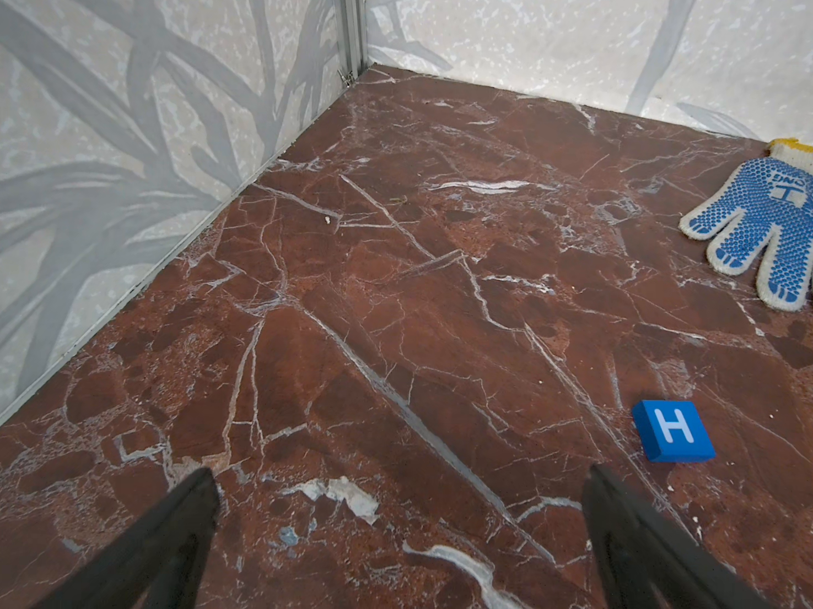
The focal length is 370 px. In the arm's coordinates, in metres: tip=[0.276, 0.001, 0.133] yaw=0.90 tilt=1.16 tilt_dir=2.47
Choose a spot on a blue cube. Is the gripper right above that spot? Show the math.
Blue cube: at (676, 440)
Going straight down, the gripper lands at: (392, 552)
Error right in the image: about 0.160 m
Error up in the image: about 0.046 m
Image right, in the arm's axes = (cos(yaw), sin(yaw)) = (cos(0.90), sin(0.90)) = (0.622, 0.783)
Image up, in the arm's axes = (-sin(yaw), cos(yaw)) = (-0.783, 0.622)
Move = error right * image right + error up * image up = 0.160 * (0.622, 0.783) + 0.046 * (-0.783, 0.622) = (0.064, 0.154) m
Target = tip + move = (0.276, 0.001) + (0.064, 0.154) = (0.340, 0.155) m
Length of the move = sqrt(0.064^2 + 0.154^2) = 0.167 m
Lined up (within 0.02 m)? 0.167 >= 0.02, so no
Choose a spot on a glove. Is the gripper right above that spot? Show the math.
Glove: at (790, 201)
Going straight down, the gripper lands at: (392, 552)
Error right in the image: about 0.360 m
Error up in the image: about 0.238 m
Image right, in the arm's axes = (cos(yaw), sin(yaw)) = (cos(0.90), sin(0.90)) = (0.622, 0.783)
Image up, in the arm's axes = (-sin(yaw), cos(yaw)) = (-0.783, 0.622)
Move = error right * image right + error up * image up = 0.360 * (0.622, 0.783) + 0.238 * (-0.783, 0.622) = (0.038, 0.430) m
Target = tip + move = (0.276, 0.001) + (0.038, 0.430) = (0.314, 0.431) m
Length of the move = sqrt(0.038^2 + 0.430^2) = 0.432 m
Lined up (within 0.02 m)? 0.432 >= 0.02, so no
